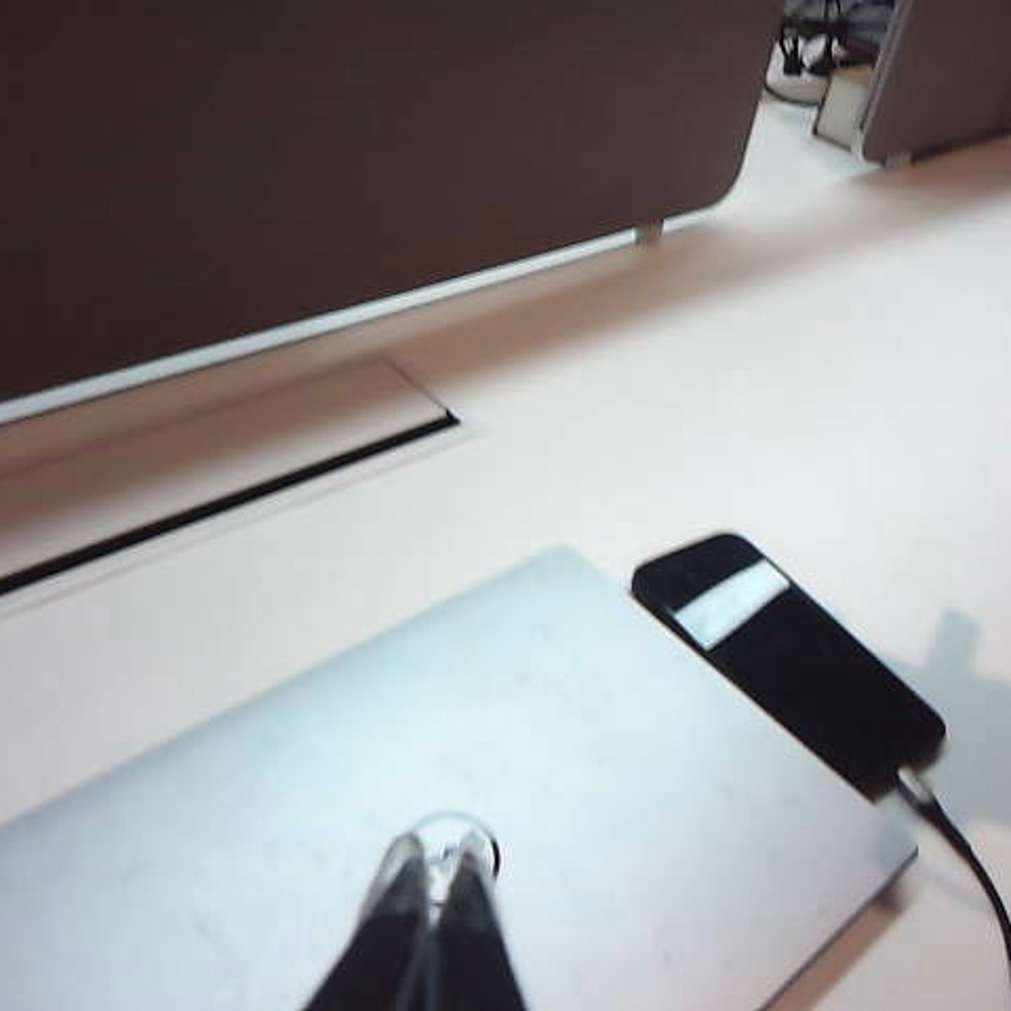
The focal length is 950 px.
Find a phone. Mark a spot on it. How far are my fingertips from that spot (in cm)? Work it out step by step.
Where the fingertips would meet: at (438, 891), depth ≈ 9.5 cm
Phone: at (788, 656), depth ≈ 48.4 cm
Forward = object depth - fingertip depth = 48.4 - 9.5 = 38.9 cm
Right of the fingertips ≈ 13.9 cm
Down from the fingertips ≈ 3.7 cm
Distance = √(forward² + right² + down²) = √(38.9² + 13.9² + 3.7²) = 41.5 cm
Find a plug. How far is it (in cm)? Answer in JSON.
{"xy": [925, 797], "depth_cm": 43.9}
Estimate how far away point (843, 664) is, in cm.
48.5
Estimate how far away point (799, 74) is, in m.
1.217
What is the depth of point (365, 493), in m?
0.561
